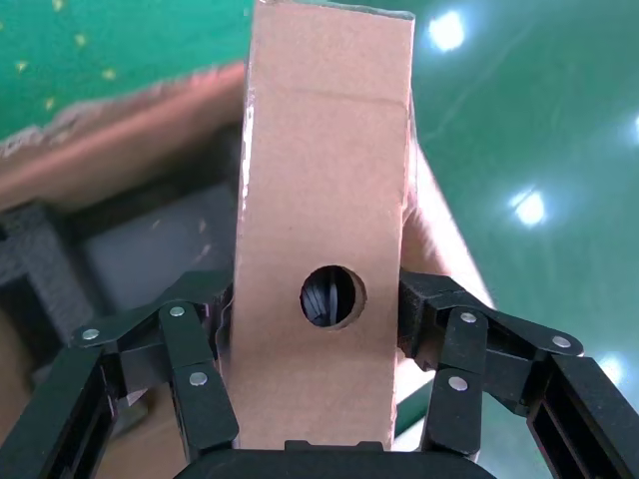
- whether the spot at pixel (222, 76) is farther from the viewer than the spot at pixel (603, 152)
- No.
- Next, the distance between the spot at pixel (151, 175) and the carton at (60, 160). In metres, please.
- About 0.161 m.
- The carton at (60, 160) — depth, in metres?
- 0.354 m or so.
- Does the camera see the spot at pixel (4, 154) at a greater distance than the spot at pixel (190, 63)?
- No.
